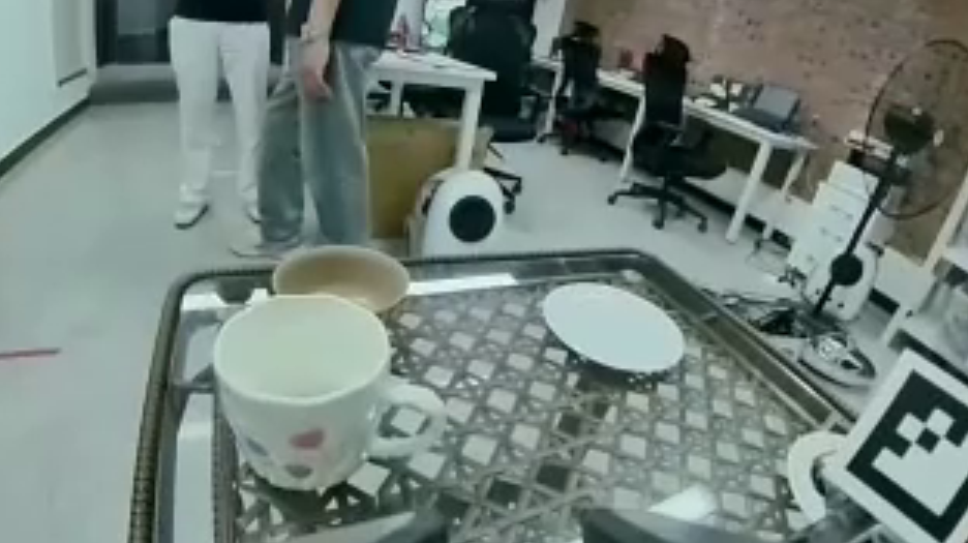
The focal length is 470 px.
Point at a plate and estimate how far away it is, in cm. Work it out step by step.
Location: (609, 324)
Edges: (544, 301), (683, 356)
Size in the image = sqrt((683 - 544)**2 + (356 - 301)**2) = 149 px
Real size ~ 16.0 cm
Depth = focal length * real size / size in the image = 470 * 16.0 / 149 = 50.5 cm
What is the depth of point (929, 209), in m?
2.237
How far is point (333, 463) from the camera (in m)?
0.259
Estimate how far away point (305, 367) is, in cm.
30.4
